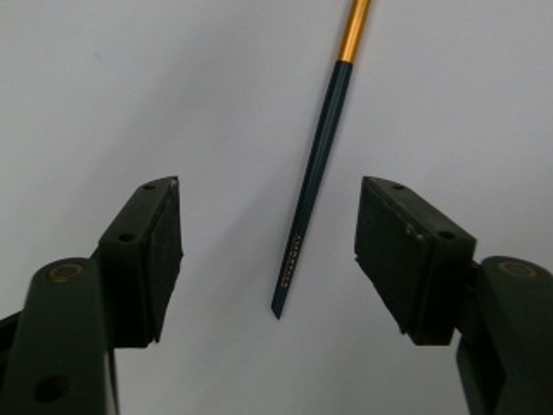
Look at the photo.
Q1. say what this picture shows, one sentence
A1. A thin dark stick with a gold section lies on a plain pale surface between two black gripper jaws.

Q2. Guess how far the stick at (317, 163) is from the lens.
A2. 6.2 in

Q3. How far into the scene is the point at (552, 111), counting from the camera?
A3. 6.2 in

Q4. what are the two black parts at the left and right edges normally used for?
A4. gripping and holding objects

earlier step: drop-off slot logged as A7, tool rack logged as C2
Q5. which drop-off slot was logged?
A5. A7

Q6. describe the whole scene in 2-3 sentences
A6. A plain whitish-grey surface fills the background. A slim dark stick with a slanted tip and a gold upper part lies on it, running out of the top of the frame. Two black gripper jaws are open on either side of it.

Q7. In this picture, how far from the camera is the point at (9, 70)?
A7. 6.4 in

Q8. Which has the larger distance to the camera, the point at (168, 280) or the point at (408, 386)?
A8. The point at (408, 386)

